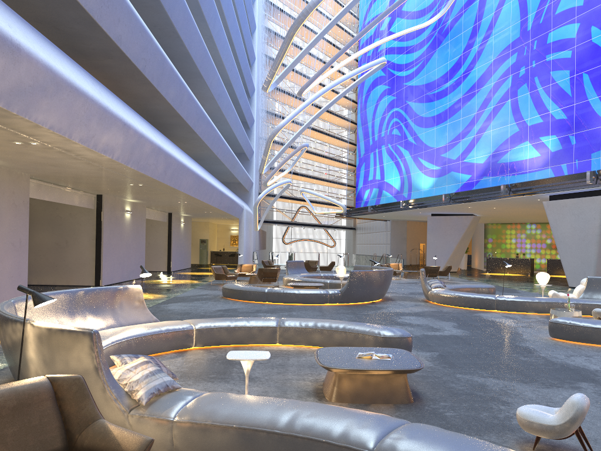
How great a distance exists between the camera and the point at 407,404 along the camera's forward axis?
5488mm

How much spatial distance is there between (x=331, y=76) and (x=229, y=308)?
52929mm

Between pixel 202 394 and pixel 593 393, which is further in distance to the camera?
pixel 593 393

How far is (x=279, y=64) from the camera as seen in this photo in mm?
20923

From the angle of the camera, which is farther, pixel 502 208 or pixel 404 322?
pixel 502 208

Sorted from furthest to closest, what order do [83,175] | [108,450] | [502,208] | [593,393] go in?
[502,208] → [83,175] → [593,393] → [108,450]

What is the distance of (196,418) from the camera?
3.87m

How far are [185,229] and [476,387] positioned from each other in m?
29.1

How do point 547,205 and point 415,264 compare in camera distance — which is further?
point 415,264

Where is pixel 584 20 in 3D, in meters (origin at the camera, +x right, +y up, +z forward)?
(12.21, 9.57, 22.38)

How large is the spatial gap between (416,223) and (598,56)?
3018 cm

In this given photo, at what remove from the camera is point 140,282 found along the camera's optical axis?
22.0 meters

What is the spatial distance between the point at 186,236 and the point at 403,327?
25.3 meters

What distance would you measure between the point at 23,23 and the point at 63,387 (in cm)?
644

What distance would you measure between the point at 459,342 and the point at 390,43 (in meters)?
35.1

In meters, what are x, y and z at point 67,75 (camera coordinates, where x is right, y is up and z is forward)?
(-3.72, 2.67, 8.29)

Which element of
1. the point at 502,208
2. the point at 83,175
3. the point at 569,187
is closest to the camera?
the point at 83,175

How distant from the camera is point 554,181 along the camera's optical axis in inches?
857

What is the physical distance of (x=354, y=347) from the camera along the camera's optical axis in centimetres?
652

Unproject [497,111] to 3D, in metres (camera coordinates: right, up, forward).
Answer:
(10.50, 7.01, 27.65)

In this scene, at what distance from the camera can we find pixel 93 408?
11.3 ft

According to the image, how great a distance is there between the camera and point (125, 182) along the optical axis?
15676mm

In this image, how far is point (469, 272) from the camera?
3627cm
